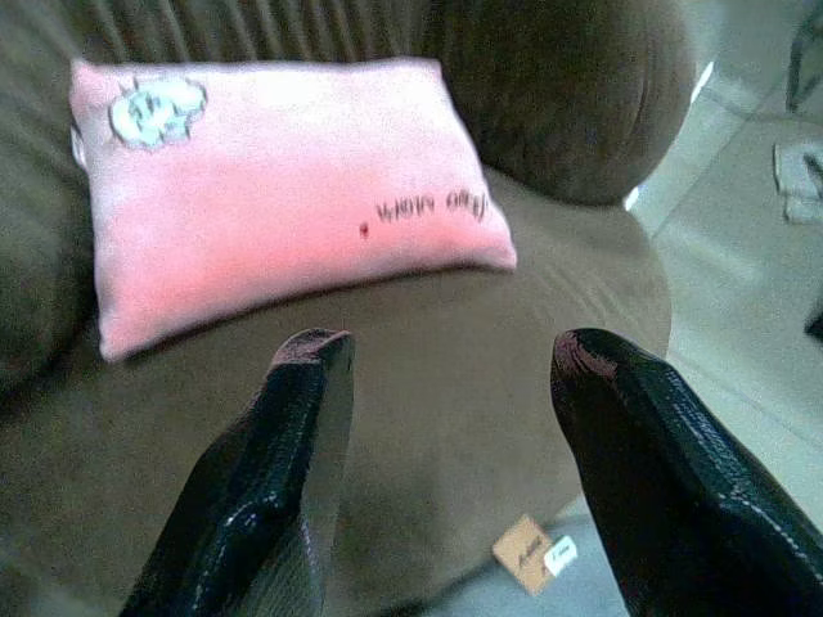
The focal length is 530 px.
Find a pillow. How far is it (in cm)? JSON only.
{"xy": [252, 185], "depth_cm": 45.2}
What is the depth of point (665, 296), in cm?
60.2
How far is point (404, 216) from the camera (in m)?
0.48
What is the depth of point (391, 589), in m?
0.42
